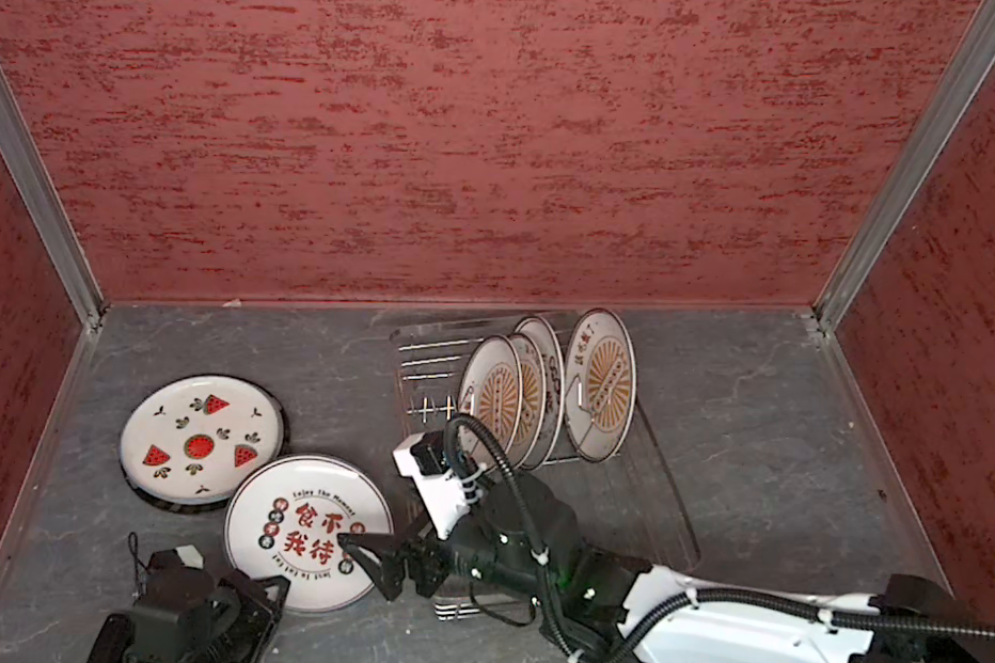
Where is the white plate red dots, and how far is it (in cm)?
(531, 327), 101.5 cm
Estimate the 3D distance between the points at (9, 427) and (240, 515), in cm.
39.7
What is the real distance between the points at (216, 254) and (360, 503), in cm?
50.7
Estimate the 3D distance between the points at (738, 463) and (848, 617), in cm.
60.1
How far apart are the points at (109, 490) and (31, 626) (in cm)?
19.0
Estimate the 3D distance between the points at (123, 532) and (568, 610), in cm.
61.9
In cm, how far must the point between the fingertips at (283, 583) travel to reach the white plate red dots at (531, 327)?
44.7
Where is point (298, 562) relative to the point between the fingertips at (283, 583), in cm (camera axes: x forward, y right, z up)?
2.2, 1.3, 1.9
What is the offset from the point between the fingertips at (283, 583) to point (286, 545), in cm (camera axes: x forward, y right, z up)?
2.6, -0.1, 3.7
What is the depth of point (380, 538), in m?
0.695
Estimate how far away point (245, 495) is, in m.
0.898
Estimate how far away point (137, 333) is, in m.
1.215
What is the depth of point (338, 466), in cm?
95.1
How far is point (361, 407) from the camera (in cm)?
111.8
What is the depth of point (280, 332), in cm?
121.9
